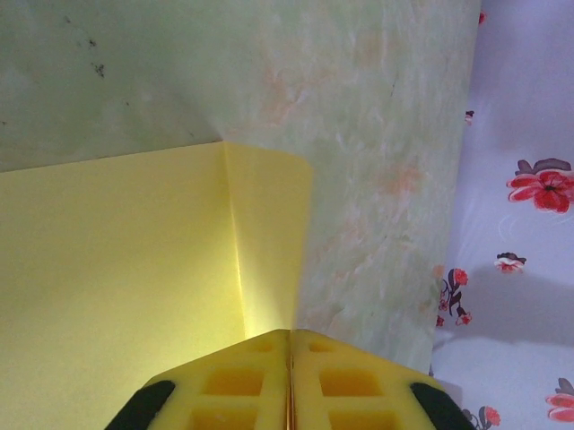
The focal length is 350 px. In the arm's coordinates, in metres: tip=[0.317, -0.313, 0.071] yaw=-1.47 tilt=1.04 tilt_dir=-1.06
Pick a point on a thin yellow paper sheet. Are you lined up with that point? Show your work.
Thin yellow paper sheet: at (117, 269)
Going straight down, the gripper lands at: (158, 282)
Gap right in the picture ≈ -0.015 m
Gap up in the picture ≈ 0.010 m
Picture right, in the arm's axes = (cos(yaw), sin(yaw)) = (cos(-1.47), sin(-1.47)) = (0.101, -0.995)
Picture up, in the arm's axes = (-sin(yaw), cos(yaw)) = (0.995, 0.101)
Move = gap right × picture right + gap up × picture up = -0.015 × (0.101, -0.995) + 0.010 × (0.995, 0.101) = (0.008, 0.016) m
Goal = tip + move = (0.317, -0.313) + (0.008, 0.016) = (0.325, -0.297) m
Distance to move = √(0.008² + 0.016²) = 0.018 m
Lined up (within 0.02 m)? 0.018 < 0.02, so yes
